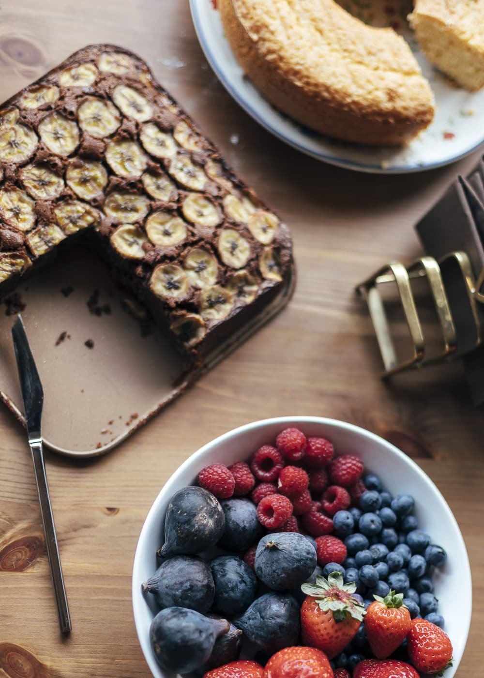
Input: Roughly how long would you say the knife handle located at (51,536) is?
Output: 13.1 cm
Input: I'm curious how wide the dark purple fig located at (183,584) is.
Output: 4.0 cm
Input: The knife handle located at (51,536) from the dark purple fig located at (183,584), distance?
Output: 12.1 cm
